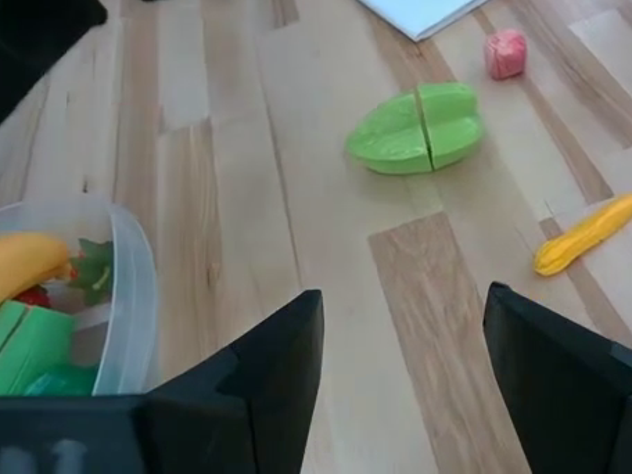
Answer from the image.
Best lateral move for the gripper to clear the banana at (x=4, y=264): right.
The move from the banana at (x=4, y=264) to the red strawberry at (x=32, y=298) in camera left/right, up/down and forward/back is 0.1 inches to the right, 0.8 inches down and 0.7 inches forward.
